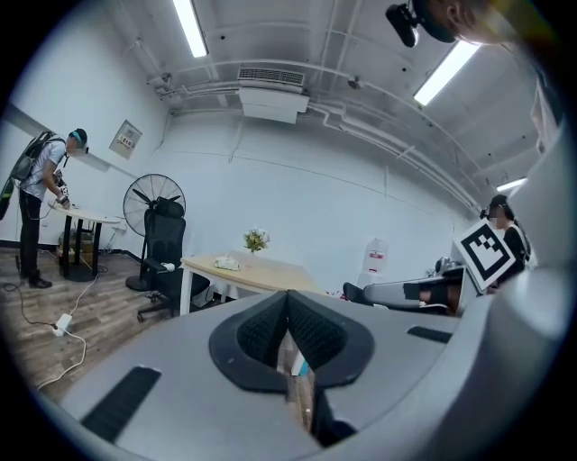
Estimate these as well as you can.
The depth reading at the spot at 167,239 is 1.12 meters.
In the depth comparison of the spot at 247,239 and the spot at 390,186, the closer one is the spot at 247,239.
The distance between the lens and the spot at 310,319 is 0.08 meters.
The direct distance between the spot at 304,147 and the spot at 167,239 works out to 2.25 meters.
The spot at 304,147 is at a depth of 2.00 meters.
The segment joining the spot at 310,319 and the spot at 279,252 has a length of 1.75 meters.
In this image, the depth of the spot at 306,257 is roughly 1.81 meters.
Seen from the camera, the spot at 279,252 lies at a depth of 1.80 meters.
